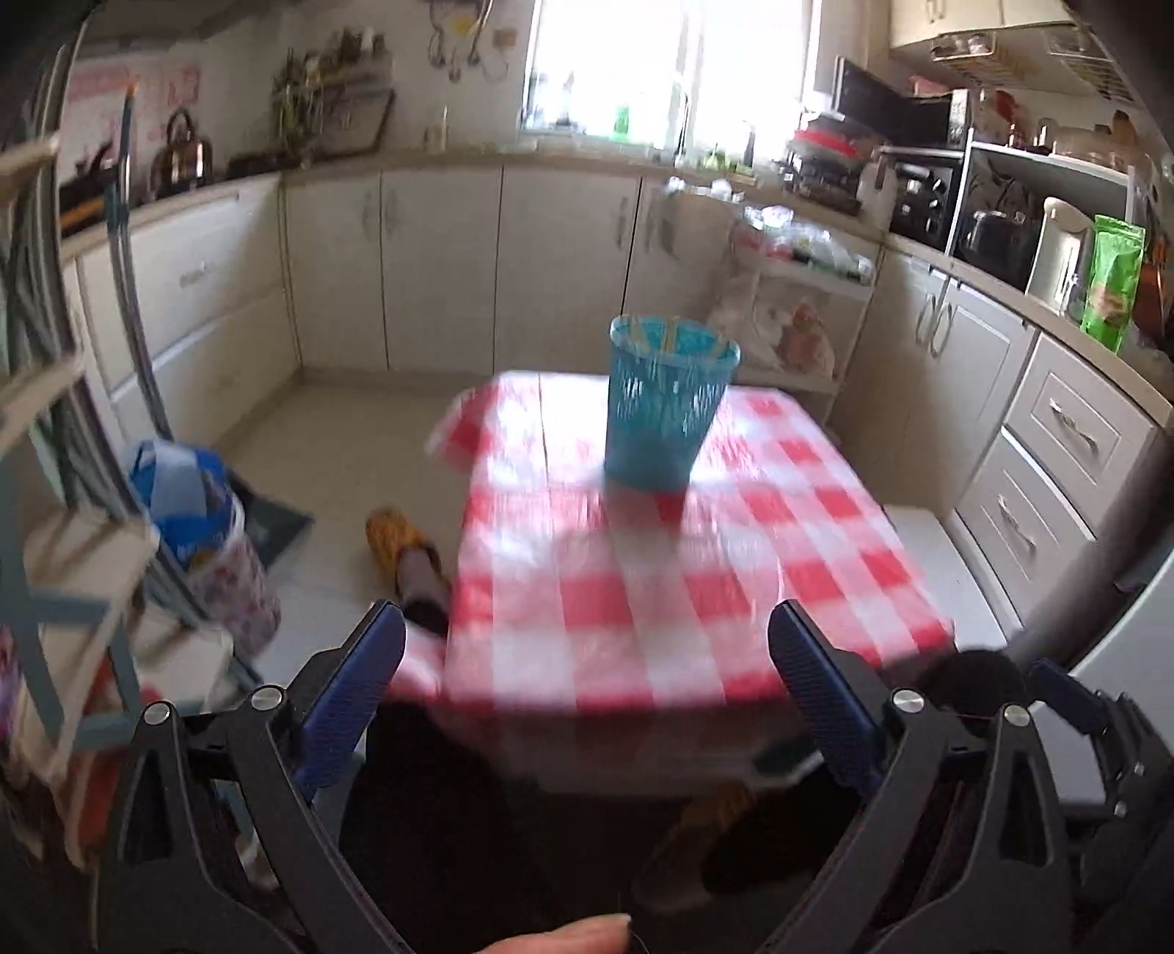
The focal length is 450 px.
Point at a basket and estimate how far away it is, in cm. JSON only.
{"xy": [670, 365], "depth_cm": 39.5}
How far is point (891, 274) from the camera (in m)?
0.995
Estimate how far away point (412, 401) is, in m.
1.400
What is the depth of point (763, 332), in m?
1.024
